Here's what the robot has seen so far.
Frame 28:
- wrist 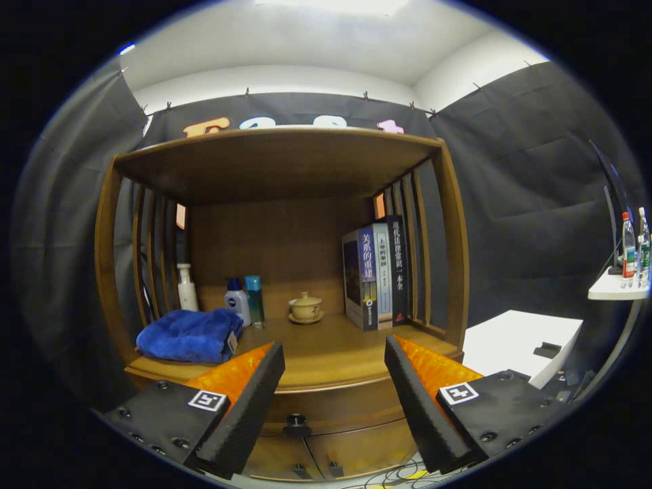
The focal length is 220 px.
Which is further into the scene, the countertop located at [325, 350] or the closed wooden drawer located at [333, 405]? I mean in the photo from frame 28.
the countertop
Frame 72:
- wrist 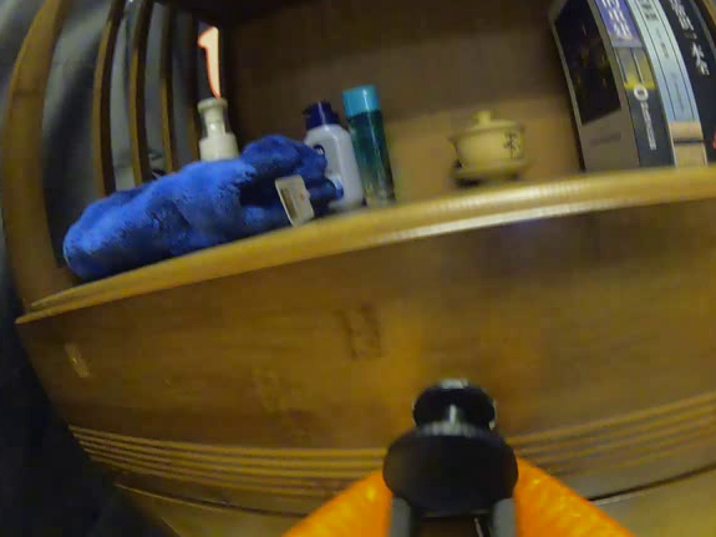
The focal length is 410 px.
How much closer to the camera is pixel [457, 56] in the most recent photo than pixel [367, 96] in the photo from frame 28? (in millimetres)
802 millimeters
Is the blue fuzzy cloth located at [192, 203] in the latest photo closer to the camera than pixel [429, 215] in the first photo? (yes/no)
yes
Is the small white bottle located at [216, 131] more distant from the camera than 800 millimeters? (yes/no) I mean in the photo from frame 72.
no
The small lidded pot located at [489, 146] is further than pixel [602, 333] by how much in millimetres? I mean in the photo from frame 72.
around 257 millimeters
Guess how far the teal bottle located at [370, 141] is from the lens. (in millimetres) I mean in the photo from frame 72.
around 421 millimeters
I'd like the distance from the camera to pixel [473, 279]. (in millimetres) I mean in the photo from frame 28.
around 1040 millimeters
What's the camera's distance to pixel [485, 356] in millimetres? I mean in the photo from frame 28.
around 398 millimeters
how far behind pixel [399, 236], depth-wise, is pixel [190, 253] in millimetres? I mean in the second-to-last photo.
around 101 millimeters
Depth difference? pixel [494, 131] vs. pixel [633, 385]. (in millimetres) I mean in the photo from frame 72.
around 249 millimeters
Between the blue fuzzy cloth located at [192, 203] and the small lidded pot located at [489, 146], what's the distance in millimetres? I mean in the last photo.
around 294 millimeters
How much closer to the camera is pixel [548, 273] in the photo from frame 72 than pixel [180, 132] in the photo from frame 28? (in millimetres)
757 millimeters
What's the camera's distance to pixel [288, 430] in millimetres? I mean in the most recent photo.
around 165 millimeters
